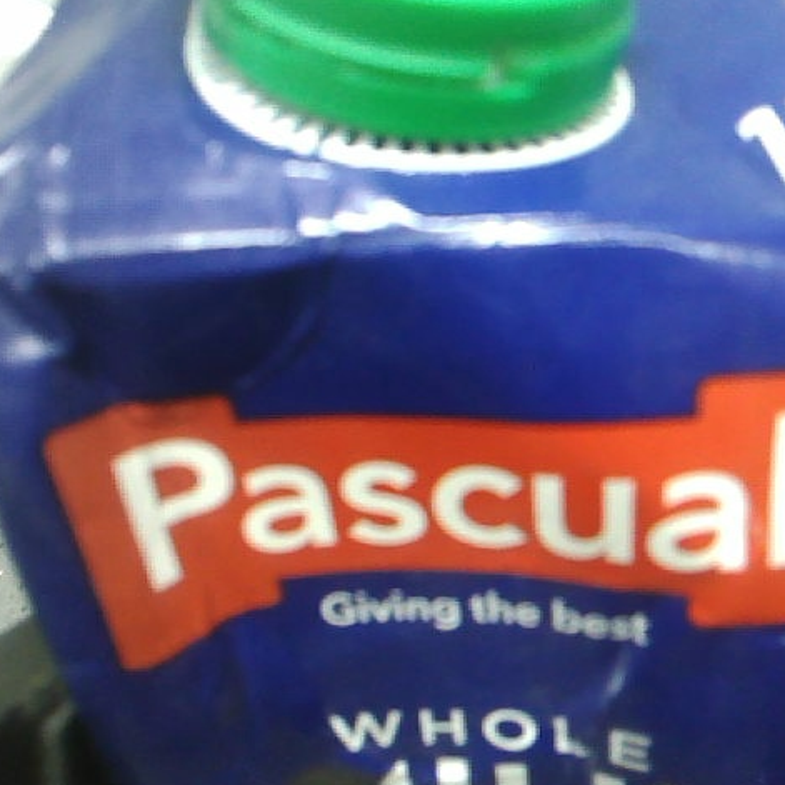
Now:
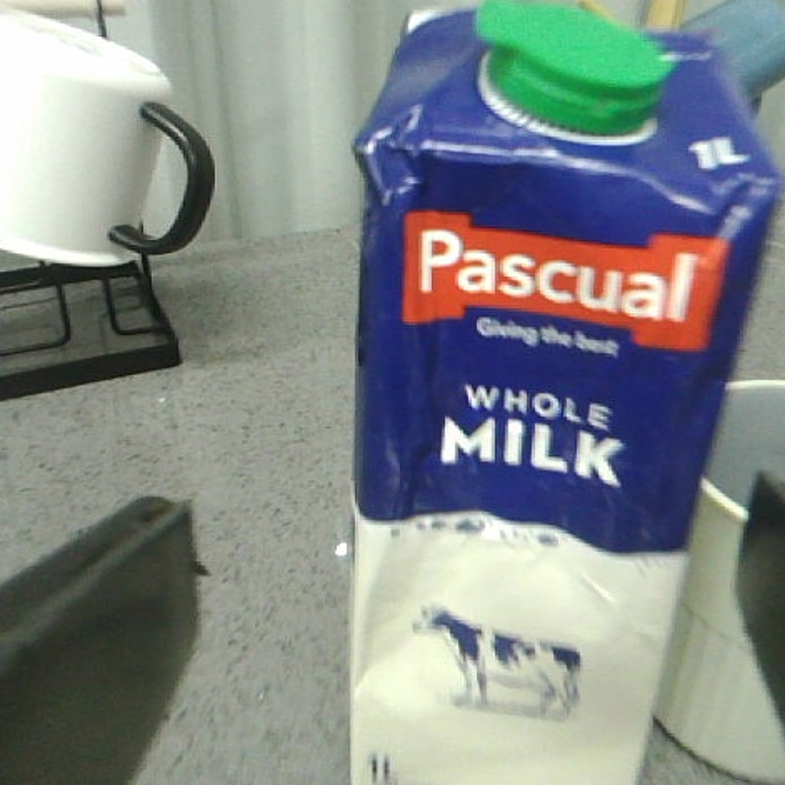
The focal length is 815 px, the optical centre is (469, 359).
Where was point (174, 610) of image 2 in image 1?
on the gripper
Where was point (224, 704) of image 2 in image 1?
out of view
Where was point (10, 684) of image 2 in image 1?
on the gripper
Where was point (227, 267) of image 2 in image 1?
hidden
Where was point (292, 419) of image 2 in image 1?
hidden
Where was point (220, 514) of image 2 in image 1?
hidden
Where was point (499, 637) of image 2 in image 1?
out of view
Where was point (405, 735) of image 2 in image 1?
out of view
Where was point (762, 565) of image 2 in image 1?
on the gripper
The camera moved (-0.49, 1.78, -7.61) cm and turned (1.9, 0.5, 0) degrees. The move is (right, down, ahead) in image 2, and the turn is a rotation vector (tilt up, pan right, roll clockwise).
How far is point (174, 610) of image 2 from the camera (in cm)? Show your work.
In image 1: it moves with the camera, so can't triangulate
Estimated depth ≈ 9.4 cm
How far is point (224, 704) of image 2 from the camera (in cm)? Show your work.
In image 1: out of view, so can't triangulate
Estimated depth ≈ 26.2 cm
